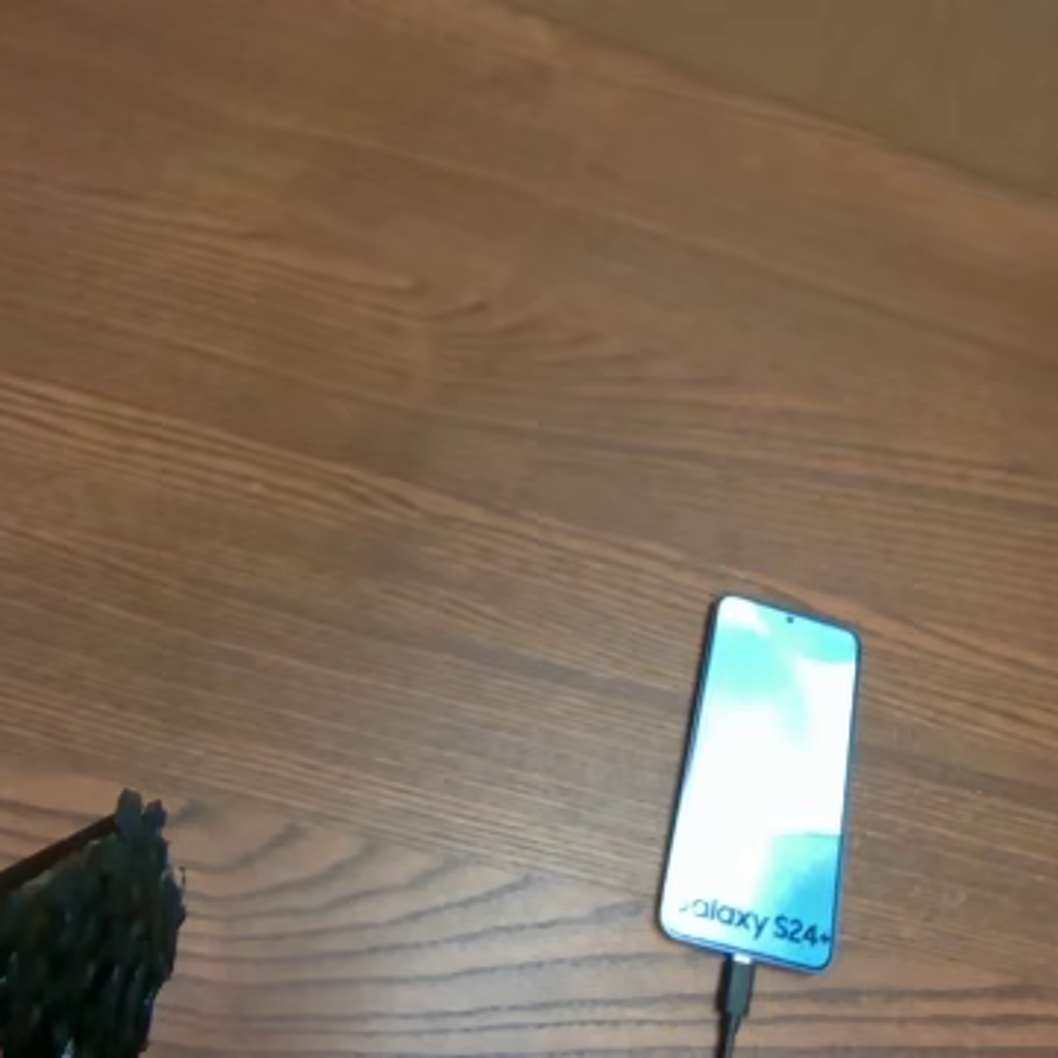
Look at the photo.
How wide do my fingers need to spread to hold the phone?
Around 74 millimeters.

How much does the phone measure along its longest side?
Around 155 millimeters.

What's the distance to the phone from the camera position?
Around 411 millimeters.

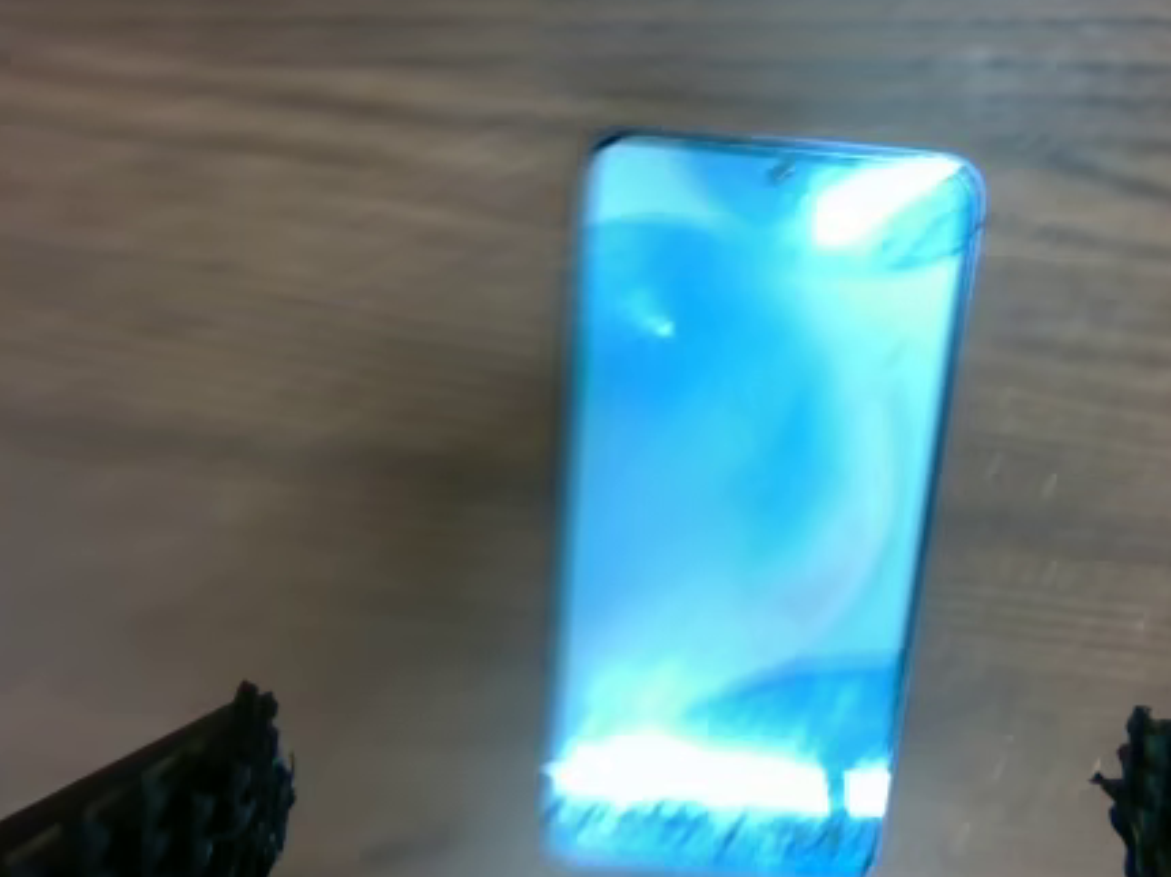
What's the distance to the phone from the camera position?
Around 166 millimeters.

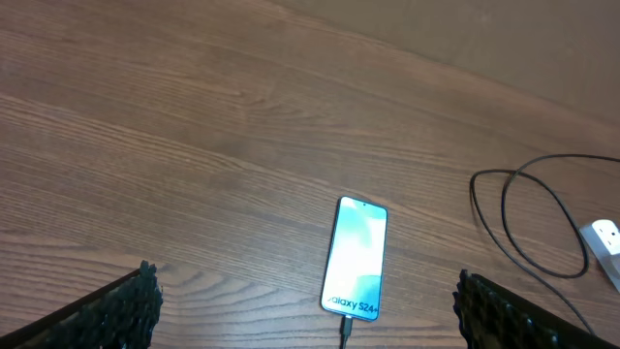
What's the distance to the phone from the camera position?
Around 411 millimeters.

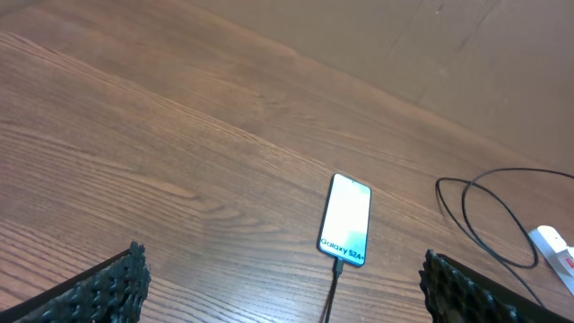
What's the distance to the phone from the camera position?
Around 471 millimeters.

